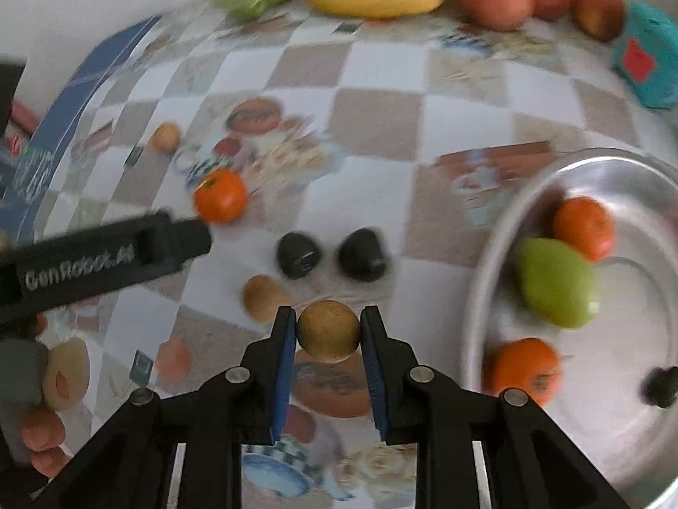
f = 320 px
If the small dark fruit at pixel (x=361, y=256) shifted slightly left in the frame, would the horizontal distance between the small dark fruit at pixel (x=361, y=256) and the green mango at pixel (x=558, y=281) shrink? No.
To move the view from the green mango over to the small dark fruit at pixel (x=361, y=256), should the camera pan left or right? Left.
